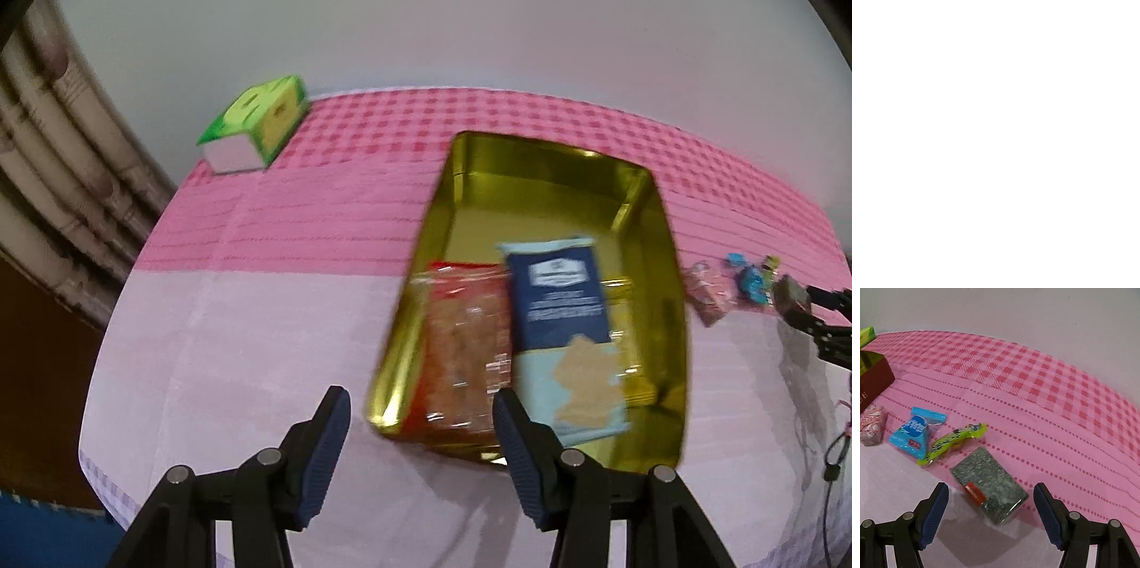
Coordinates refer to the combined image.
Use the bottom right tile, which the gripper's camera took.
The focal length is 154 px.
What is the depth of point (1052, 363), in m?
0.235
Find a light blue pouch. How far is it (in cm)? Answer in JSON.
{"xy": [914, 433], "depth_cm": 13.6}
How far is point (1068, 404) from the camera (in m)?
0.189
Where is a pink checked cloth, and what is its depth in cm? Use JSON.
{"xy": [1041, 395], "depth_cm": 19.2}
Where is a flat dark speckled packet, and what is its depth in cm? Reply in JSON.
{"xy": [991, 485], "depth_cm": 11.0}
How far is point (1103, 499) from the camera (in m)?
0.131
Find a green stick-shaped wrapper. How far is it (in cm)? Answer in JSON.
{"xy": [954, 443], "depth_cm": 14.2}
